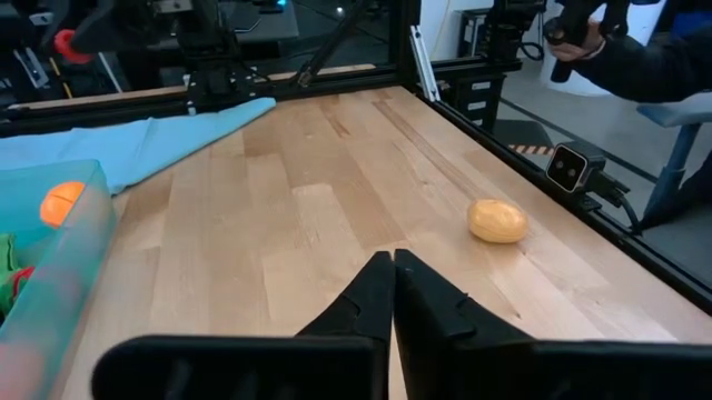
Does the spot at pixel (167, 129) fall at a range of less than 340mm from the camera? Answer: no
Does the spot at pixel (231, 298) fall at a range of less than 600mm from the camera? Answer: yes
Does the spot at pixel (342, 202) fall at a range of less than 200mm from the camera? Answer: no
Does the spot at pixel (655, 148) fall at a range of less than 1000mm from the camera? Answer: no
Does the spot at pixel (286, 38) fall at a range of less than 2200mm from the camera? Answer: yes
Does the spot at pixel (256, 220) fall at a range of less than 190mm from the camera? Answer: no
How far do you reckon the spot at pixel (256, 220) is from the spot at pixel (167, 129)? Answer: 303mm
